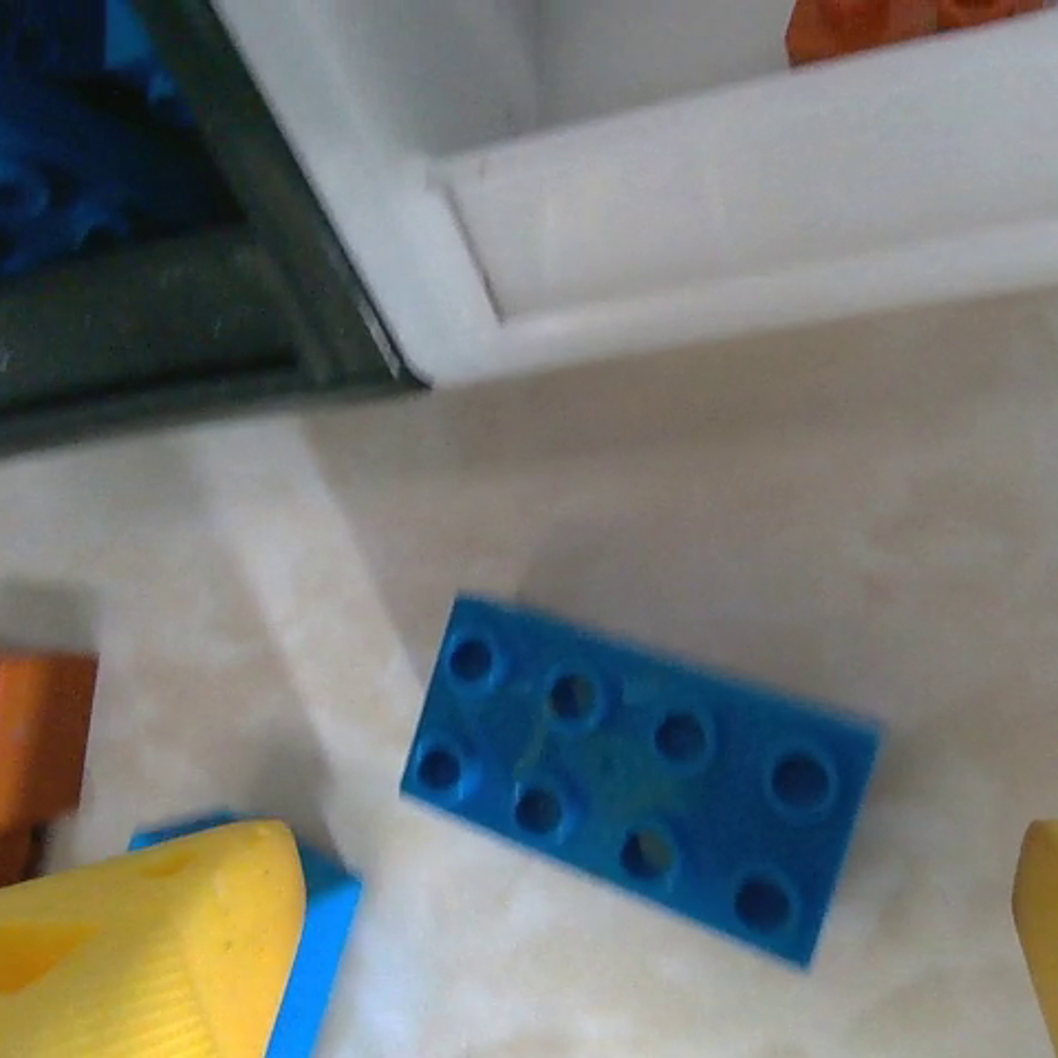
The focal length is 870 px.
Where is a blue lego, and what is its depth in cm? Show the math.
Location: (706, 792)
Edges: (425, 707), (845, 848)
Span in the image = √((845 - 425)² + (848 - 707)²) = 443 px
Actual span ≈ 6.2 cm
Depth = focal length × actual span / span in the image = 870 × 6.2 / 443 = 12.2 cm
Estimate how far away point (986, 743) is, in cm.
12.3
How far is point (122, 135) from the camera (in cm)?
13.6
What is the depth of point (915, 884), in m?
0.12
